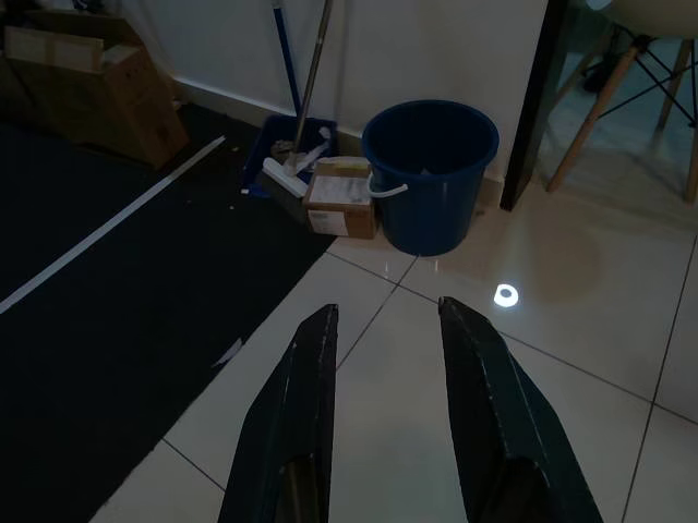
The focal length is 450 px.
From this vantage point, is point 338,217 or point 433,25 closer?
point 433,25

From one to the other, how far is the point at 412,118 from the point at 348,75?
0.721 ft

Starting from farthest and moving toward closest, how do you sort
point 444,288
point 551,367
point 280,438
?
point 444,288 > point 551,367 > point 280,438

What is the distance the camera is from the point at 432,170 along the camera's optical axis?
1104 millimetres

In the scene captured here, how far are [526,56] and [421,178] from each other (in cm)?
30.8

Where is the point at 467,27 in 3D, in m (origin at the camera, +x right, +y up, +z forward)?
(0.213, 0.451, 0.867)

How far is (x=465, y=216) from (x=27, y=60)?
3.939 feet

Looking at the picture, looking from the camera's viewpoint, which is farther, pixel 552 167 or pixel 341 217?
pixel 552 167

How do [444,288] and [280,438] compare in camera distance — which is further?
[444,288]

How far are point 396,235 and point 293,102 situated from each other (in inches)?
20.59

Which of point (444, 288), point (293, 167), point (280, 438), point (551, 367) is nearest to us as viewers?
point (280, 438)

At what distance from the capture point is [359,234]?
1.080 meters

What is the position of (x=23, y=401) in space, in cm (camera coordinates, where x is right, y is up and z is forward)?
(-66.6, -28.2, 89.3)

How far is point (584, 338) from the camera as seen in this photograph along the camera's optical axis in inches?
35.19

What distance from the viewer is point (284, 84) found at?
4.041 ft

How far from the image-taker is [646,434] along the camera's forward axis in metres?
0.780

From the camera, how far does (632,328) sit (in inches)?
35.43

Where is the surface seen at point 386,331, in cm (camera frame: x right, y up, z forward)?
(6.2, -14.8, 93.0)

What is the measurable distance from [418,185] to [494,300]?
12.06 inches

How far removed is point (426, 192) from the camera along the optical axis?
870 mm

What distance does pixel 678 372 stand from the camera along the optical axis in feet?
2.762

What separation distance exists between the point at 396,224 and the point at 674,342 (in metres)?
0.593

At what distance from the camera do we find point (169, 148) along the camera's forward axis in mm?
1338
